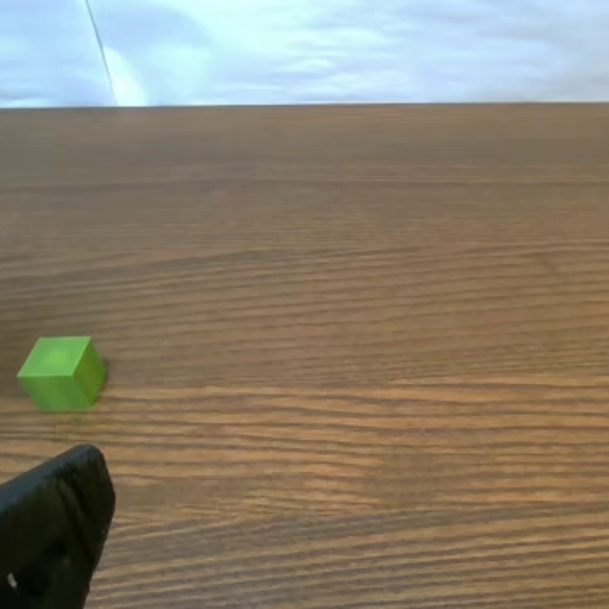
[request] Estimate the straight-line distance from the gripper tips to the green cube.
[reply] Roughly 22.6cm
